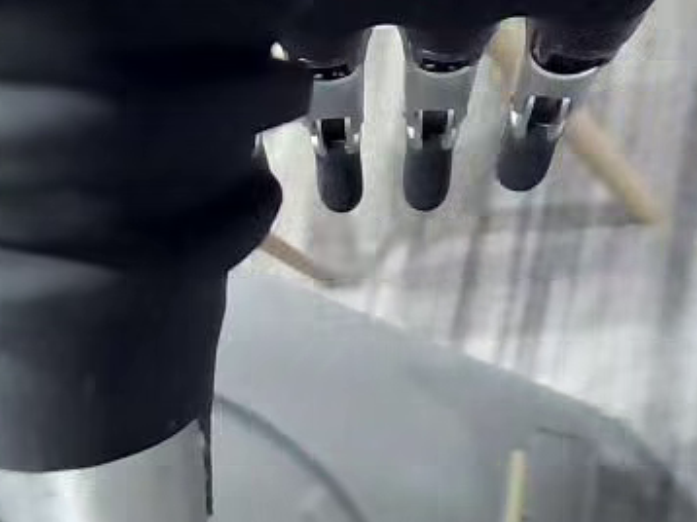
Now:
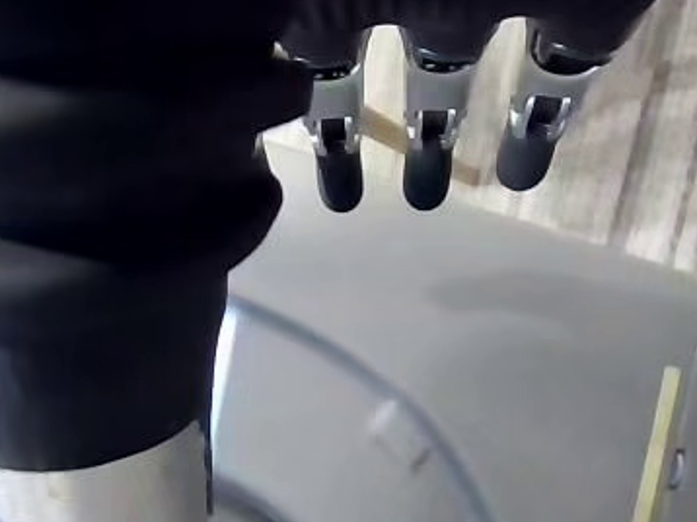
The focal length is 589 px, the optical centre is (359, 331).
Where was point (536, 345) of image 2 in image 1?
[427, 434]
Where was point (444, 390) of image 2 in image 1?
[362, 472]
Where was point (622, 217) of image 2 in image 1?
[459, 325]
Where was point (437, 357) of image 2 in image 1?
[357, 444]
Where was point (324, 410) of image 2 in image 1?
[270, 491]
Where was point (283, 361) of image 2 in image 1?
[241, 447]
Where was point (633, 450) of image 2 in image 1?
[494, 521]
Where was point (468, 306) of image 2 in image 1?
[380, 402]
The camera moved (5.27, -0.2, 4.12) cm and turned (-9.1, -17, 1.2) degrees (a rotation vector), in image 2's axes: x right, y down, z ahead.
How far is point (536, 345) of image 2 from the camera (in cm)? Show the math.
In image 1: (427, 434)
Lens distortion: small
Without the rotation = (427, 434) rotated by (9.1, 17, -1.2) degrees = (615, 340)
Shift in x = 615 - 536 = 79 px
Pixels from centre = 615 - 359 = 256 px
Depth = (focal length * move right - pixels from centre * move ahead) / shift = (589 * 5.27 - 256 * 4.12) / 79 = (3104.03 - 1054.72) / 79 = 2049.31 / 79 = 25.9 cm
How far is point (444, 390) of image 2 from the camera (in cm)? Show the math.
In image 1: (362, 472)
Lens distortion: small
Without the rotation = (362, 472) rotated by (9.1, 17, -1.2) degrees = (542, 378)
Shift in x = 542 - 444 = 98 px
Pixels from centre = 542 - 359 = 183 px
Depth = (focal length * move right - pixels from centre * move ahead) / shift = (589 * 5.27 - 183 * 4.12) / 98 = (3104.03 - 753.96) / 98 = 2350.07 / 98 = 24.0 cm
